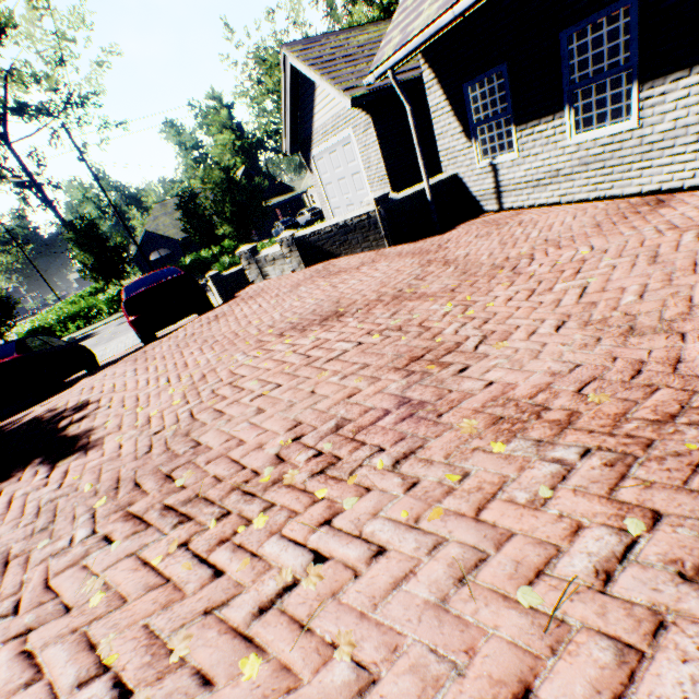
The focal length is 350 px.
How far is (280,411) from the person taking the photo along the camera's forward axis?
3.31m

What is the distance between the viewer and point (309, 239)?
819 cm

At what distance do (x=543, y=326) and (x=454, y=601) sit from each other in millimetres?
2564

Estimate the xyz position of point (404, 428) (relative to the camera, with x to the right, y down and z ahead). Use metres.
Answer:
(0.41, 0.59, 2.61)

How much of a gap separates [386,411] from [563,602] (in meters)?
1.62

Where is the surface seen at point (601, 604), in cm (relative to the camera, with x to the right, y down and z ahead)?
(100, 102, 139)

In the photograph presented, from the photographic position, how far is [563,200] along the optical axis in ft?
21.7

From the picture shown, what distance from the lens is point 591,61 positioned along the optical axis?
5590 millimetres

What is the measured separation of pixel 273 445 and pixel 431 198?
699cm

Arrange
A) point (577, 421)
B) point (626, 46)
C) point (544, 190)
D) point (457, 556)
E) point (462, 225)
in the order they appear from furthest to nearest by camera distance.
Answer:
point (462, 225) > point (544, 190) > point (626, 46) > point (577, 421) > point (457, 556)

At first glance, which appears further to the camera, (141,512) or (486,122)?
(486,122)

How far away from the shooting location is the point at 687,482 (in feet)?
5.57

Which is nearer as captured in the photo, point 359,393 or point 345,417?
point 345,417

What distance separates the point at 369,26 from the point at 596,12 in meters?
9.37

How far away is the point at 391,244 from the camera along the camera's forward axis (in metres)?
7.94

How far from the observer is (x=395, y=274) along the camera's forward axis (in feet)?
19.6

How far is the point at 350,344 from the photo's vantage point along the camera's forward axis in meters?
4.10

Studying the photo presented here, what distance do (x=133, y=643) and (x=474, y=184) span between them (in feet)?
30.0

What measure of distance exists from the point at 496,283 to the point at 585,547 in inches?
137

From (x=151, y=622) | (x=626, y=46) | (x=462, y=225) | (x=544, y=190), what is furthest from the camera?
(x=462, y=225)

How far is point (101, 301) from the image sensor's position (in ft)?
91.0

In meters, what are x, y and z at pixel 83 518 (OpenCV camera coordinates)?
(-2.16, 1.37, 2.84)

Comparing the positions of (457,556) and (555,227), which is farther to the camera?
(555,227)
